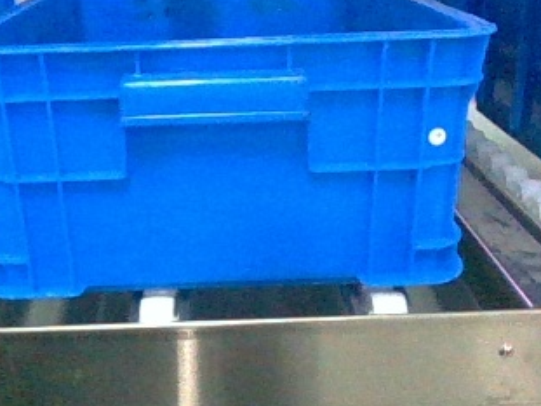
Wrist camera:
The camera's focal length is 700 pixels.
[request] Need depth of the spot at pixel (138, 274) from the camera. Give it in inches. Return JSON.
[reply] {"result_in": 17.5}
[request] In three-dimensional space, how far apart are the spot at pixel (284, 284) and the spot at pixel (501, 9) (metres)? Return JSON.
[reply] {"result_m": 0.457}
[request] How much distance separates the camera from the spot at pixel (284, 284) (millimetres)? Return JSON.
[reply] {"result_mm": 462}
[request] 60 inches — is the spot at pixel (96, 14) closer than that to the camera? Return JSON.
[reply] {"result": true}
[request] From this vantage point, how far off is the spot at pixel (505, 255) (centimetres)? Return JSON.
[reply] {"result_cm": 46.5}
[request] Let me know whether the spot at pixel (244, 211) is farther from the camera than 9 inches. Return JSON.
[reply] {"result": true}
